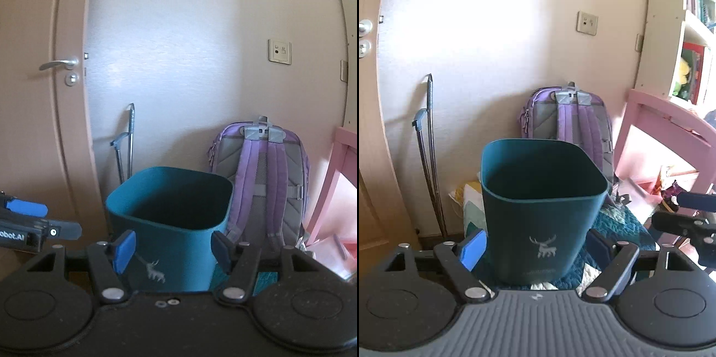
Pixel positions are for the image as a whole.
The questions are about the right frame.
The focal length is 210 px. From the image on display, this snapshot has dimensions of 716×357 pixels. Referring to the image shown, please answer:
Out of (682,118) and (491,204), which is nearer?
(491,204)

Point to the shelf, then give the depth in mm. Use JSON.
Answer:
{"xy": [695, 68], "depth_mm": 570}

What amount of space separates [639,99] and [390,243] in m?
1.188

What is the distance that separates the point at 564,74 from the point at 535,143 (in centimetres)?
36.9

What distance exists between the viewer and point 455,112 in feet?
2.056

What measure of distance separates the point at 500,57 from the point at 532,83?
146mm

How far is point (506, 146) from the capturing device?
46.5 cm

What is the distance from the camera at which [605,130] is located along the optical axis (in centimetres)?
69.2

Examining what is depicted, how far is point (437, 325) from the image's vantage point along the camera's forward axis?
4.0 centimetres

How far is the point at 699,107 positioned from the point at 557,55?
2.170 ft

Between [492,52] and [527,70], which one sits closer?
[492,52]

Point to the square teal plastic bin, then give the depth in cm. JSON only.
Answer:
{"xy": [539, 209], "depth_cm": 29.5}

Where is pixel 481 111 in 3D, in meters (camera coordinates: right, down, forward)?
(-0.191, -0.229, 0.657)

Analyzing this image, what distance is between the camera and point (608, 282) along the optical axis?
0.063 meters

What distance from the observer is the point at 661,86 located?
634 mm

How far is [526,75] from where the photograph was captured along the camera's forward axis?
2.091 feet

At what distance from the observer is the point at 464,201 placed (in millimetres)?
693

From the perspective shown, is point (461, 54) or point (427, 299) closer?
point (427, 299)

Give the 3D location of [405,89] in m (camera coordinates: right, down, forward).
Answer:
(-0.427, -0.291, 0.517)
